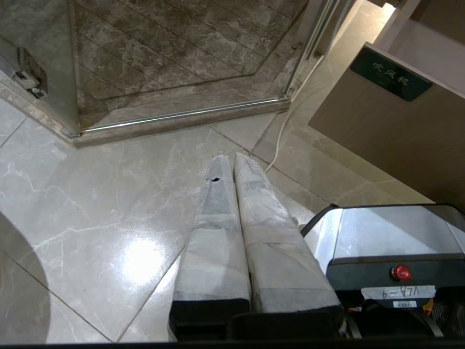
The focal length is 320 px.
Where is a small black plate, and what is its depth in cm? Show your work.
Pixel: (390, 80)
Endpoints: (356, 56), (422, 93)
Apparent span = sqrt((422 - 356)**2 + (93 - 56)**2) = 76 px
Actual span ~ 9.6 cm
Depth = focal length * actual span / apparent span = 320 * 9.6 / 76 = 40.4 cm
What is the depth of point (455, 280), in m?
0.501
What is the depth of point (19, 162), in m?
0.808
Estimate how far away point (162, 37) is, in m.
0.892
